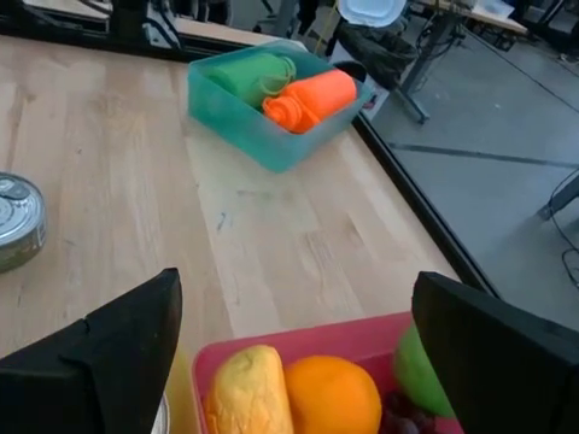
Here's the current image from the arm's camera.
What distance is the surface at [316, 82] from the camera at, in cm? around 57.8 cm
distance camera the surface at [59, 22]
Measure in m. around 0.545 m
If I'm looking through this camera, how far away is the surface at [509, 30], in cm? around 273.1 cm
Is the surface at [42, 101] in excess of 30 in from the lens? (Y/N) N
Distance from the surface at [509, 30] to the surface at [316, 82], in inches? around 110.2 in
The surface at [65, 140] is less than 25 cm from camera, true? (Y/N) N
